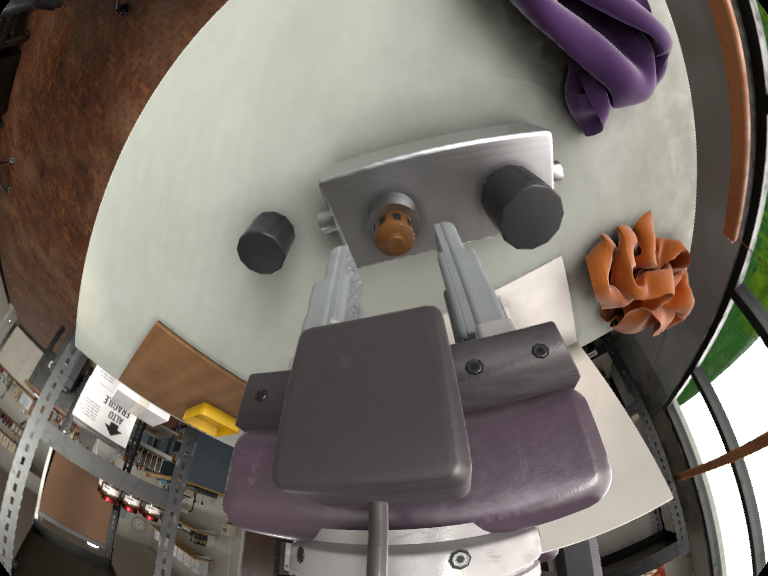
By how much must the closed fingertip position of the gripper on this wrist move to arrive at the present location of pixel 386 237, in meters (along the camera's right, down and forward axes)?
(-0.005, -0.011, 0.009)

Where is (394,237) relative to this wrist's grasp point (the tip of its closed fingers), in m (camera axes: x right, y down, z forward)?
(0.000, -0.011, 0.004)

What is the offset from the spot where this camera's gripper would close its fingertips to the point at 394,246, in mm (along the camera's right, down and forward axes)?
(0, -6, 8)

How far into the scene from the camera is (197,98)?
161 mm

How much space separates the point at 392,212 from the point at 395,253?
0.027m

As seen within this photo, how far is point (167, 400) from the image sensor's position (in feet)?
1.639

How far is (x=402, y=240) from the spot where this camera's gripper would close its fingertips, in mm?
11

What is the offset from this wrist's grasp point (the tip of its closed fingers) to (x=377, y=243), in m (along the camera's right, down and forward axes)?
(-0.010, -0.008, 0.013)

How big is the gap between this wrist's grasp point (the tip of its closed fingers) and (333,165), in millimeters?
98

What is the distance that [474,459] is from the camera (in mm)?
48

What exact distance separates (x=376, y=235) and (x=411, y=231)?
21mm

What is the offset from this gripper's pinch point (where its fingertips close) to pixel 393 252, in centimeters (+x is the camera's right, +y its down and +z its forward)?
(-0.1, -0.3, 1.1)

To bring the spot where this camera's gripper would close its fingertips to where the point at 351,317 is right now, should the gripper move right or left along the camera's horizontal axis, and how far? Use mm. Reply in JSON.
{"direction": "left", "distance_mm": 22}

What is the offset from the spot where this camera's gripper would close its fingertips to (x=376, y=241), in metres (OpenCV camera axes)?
(-0.011, -0.010, 0.012)

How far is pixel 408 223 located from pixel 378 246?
0.075 ft

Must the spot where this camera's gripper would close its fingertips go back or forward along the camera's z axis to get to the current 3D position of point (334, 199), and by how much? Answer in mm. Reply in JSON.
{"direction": "forward", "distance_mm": 31}

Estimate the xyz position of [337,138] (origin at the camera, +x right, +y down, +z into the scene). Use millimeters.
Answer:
(-36, -115, 197)

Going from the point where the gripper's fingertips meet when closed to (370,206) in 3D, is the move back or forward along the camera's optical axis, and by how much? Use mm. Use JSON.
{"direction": "forward", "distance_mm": 31}

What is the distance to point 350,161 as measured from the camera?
195 millimetres

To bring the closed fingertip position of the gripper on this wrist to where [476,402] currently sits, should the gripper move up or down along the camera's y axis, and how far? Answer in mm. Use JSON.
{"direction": "down", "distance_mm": 44}
